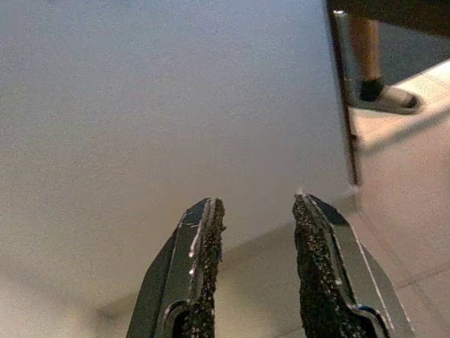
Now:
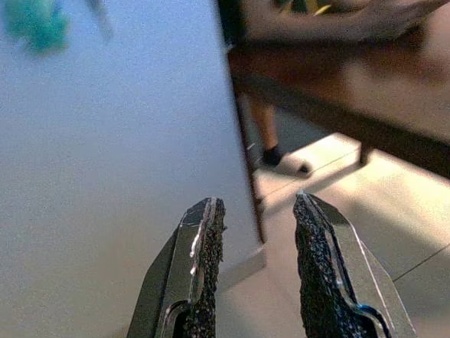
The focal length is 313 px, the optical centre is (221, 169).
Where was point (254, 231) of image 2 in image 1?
[347, 172]
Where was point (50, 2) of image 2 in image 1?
out of view
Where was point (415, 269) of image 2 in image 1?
out of view
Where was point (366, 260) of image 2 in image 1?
on the gripper
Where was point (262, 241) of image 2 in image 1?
[357, 183]
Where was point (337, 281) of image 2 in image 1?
on the gripper
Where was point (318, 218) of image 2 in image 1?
on the gripper
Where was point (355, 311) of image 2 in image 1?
on the gripper
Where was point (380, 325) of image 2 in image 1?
on the gripper
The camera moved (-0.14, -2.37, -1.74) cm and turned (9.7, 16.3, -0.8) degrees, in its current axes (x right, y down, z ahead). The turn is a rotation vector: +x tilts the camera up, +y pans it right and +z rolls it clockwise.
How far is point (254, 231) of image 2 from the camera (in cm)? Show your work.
Same point in image 1: (347, 172)
Lens distortion: small
Corrected for the turn = (347, 172) rotated by (-9.7, -16.3, 0.8) degrees = (252, 225)
Shift in y = 225 - 231 = -6 px, too small to triangulate
Estimated depth: about 88.3 cm
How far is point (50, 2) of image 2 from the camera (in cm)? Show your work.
Same point in image 1: out of view, so can't triangulate
Estimated depth: about 42.8 cm
